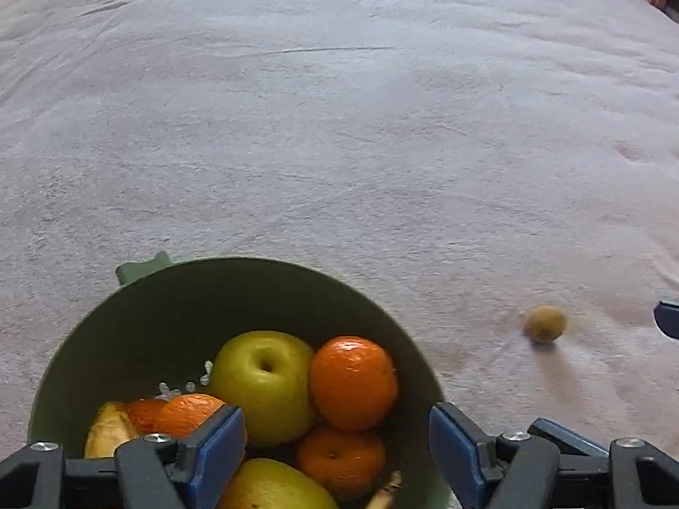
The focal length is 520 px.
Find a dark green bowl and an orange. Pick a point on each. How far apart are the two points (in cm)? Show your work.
Dark green bowl: pixel (171, 314), depth ≈ 28.1 cm
Orange: pixel (354, 386), depth ≈ 24.9 cm
Difference across the image ≈ 10.5 cm
Depth difference = 28.1 - 24.9 = 3.2 cm
Straight-line distance = sqrt(difference across the image^2 + depth difference^2) = sqrt(10.5^2 + 3.2^2) = 11.0 cm
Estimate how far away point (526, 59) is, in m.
0.679
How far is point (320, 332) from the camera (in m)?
0.289
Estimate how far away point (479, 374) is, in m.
0.339
